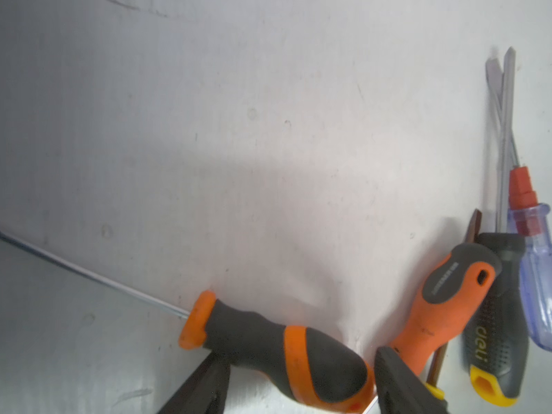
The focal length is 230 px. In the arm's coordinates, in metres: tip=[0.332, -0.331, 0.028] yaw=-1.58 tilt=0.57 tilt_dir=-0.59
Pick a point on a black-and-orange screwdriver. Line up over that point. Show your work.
Black-and-orange screwdriver: pixel (254, 333)
Going straight down, the gripper lands at: (288, 350)
Gap right in the picture ≈ -0.015 m
Gap up in the picture ≈ 0.012 m
Picture right, in the arm's axes = (cos(yaw), sin(yaw)) = (cos(-1.58), sin(-1.58)) = (-0.009, -1.000)
Picture up, in the arm's axes = (-sin(yaw), cos(yaw)) = (1.000, -0.009)
Move = gap right * picture right + gap up * picture up = -0.015 * (-0.009, -1.000) + 0.012 * (1.000, -0.009) = (0.012, 0.015) m
Goal = tip + move = (0.332, -0.331) + (0.012, 0.015) = (0.344, -0.316) m
Distance to move = sqrt(0.012^2 + 0.015^2) = 0.019 m
Lined up already (within 0.02 m)? 0.019 < 0.02, so yes
